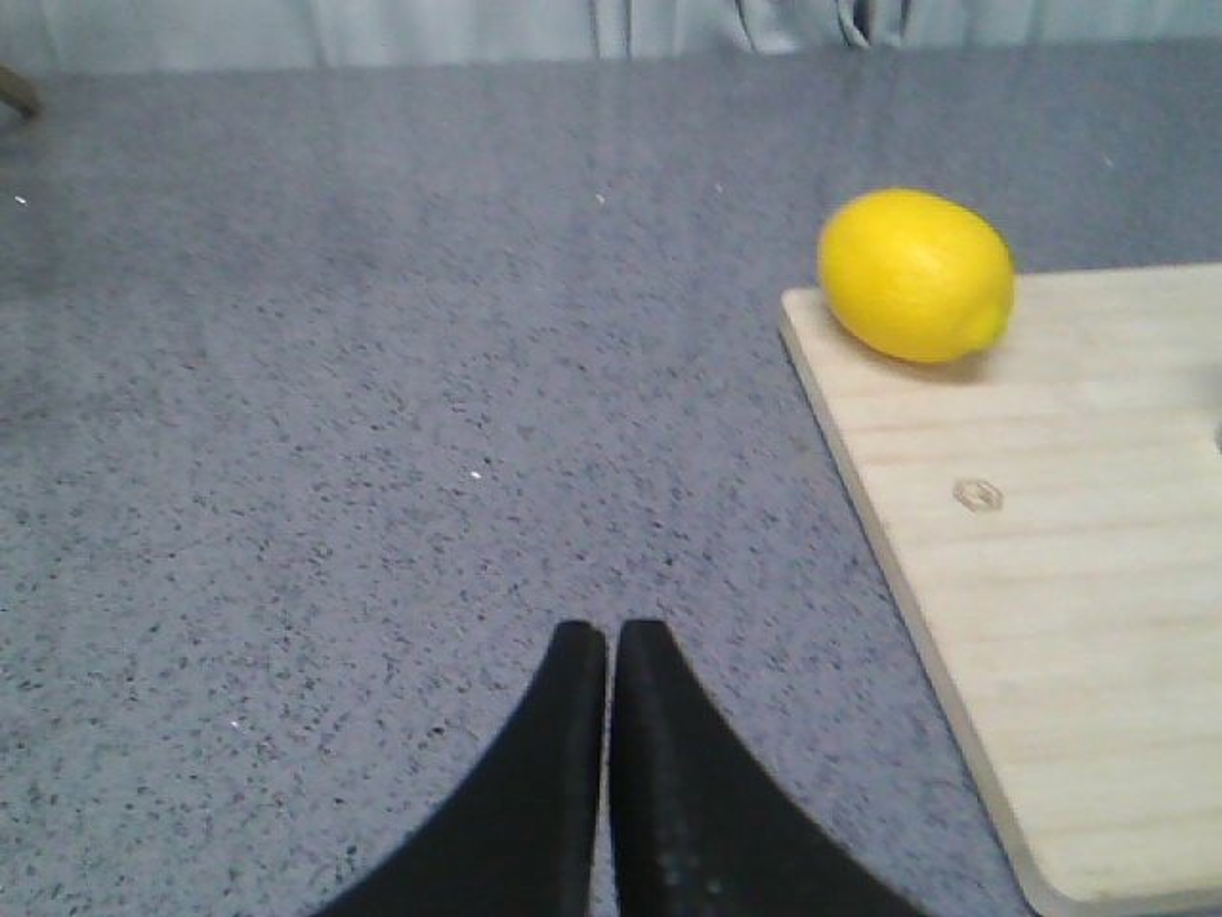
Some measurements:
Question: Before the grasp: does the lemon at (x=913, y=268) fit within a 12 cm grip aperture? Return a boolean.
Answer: True

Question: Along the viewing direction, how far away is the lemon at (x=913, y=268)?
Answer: Estimated at 37.1 cm.

